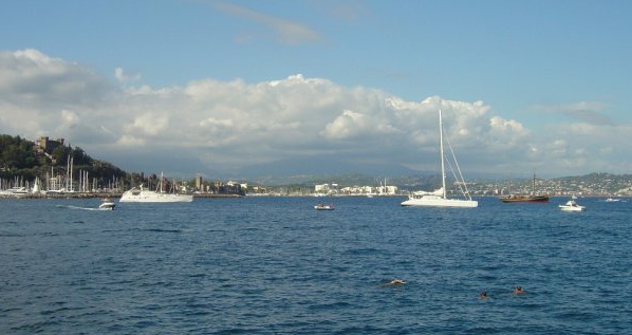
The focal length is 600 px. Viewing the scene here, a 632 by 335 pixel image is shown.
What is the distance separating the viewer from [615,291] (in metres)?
27.7

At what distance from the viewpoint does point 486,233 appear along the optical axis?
62630mm

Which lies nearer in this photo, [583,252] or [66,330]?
[66,330]

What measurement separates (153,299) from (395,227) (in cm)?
4961

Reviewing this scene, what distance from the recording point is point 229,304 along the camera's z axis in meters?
24.3

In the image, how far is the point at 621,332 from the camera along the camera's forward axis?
19.8m

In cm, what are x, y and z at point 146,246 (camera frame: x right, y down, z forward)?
(-1338, 626, 4826)

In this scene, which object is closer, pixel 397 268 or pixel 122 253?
pixel 397 268

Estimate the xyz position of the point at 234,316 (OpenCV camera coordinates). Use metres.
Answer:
(-2.96, 5.40, 22.08)

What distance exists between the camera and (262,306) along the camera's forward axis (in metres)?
23.8

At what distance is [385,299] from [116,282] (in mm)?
13531

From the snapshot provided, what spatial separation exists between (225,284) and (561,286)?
53.3 feet

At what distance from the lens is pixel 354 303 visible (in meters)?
24.4

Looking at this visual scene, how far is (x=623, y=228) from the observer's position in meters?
71.2

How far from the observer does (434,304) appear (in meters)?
24.1

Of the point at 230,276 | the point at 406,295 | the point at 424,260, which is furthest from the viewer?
the point at 424,260

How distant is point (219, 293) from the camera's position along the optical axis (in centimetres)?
2710

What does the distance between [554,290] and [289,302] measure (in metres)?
12.6

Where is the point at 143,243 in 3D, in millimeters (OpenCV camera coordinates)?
(-14406, 6348, 51024)

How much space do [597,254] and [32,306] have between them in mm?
36783

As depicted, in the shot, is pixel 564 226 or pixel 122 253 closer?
pixel 122 253

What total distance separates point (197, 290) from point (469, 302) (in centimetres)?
1221

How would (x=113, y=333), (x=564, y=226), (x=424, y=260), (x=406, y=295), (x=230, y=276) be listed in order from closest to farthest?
1. (x=113, y=333)
2. (x=406, y=295)
3. (x=230, y=276)
4. (x=424, y=260)
5. (x=564, y=226)
